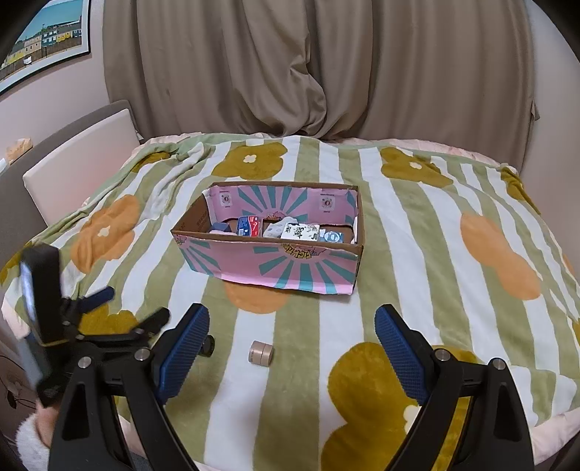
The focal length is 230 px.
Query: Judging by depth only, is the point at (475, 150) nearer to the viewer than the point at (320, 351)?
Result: Nope
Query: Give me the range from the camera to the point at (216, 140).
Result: 86.6 centimetres
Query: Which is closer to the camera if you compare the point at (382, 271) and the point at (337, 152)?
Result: The point at (382, 271)
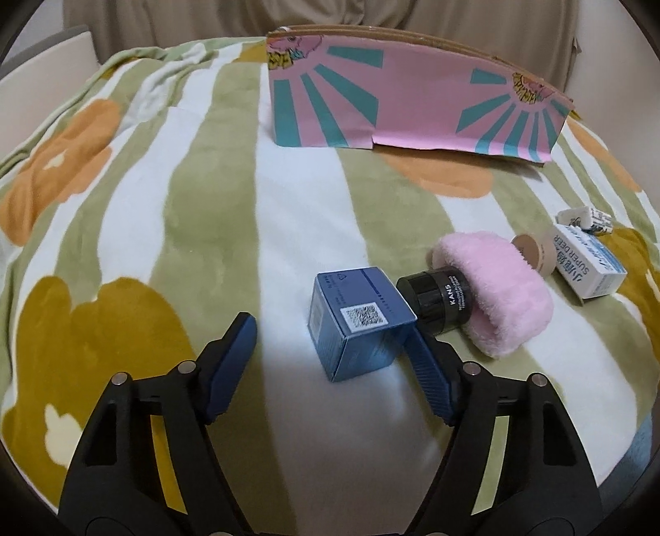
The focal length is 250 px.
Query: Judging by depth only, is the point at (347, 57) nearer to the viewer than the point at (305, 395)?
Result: Nope
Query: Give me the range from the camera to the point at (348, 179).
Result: 18.3 centimetres
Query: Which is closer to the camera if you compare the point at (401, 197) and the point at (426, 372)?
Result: The point at (426, 372)
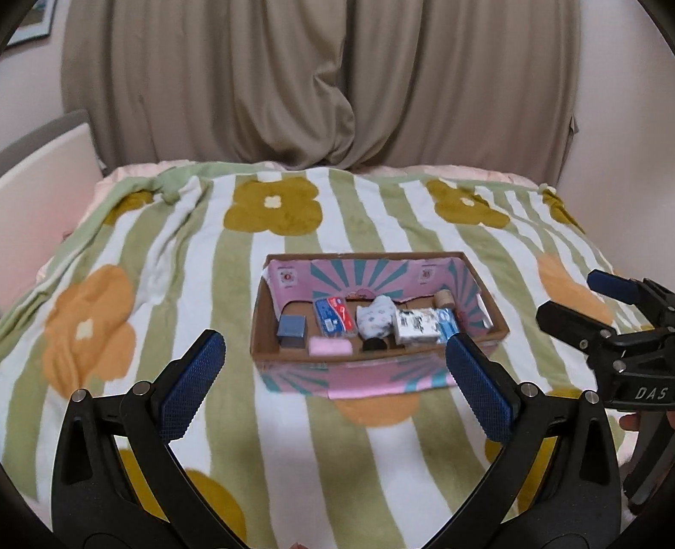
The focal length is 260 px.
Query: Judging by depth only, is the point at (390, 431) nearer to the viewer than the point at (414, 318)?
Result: Yep
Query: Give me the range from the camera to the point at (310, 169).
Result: 74.1 centimetres
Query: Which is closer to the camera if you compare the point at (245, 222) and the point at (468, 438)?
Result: The point at (468, 438)
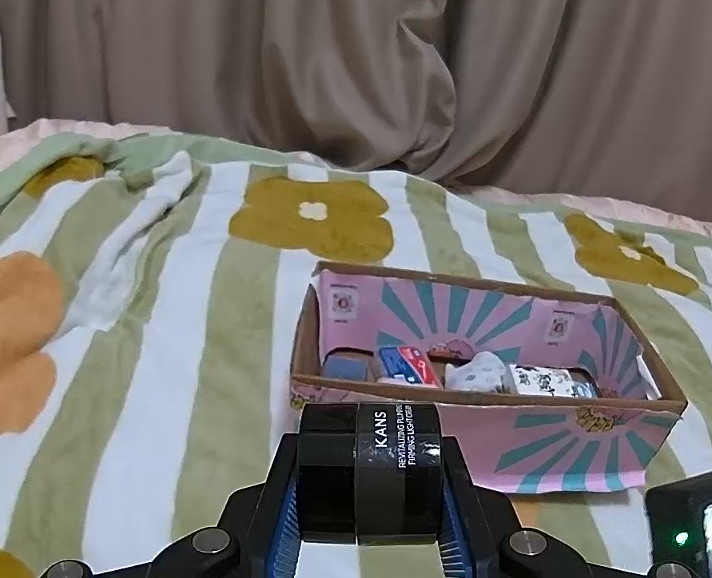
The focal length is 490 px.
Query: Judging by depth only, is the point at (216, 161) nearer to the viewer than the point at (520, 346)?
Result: Nope
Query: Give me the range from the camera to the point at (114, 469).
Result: 33.4 centimetres
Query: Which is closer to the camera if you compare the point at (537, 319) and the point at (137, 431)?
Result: The point at (137, 431)
